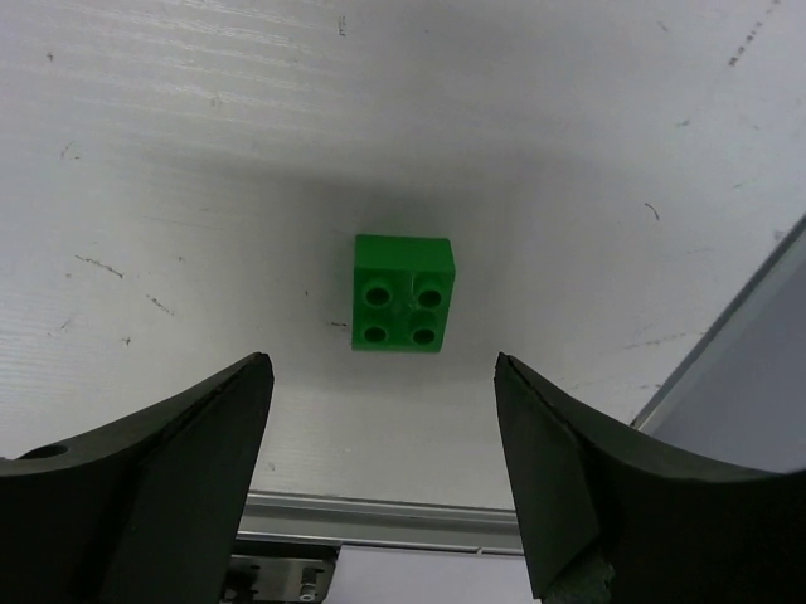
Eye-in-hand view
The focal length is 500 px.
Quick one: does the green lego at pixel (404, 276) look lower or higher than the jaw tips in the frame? higher
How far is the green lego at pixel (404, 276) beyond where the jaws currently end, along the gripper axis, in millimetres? 23 mm
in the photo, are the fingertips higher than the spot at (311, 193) no
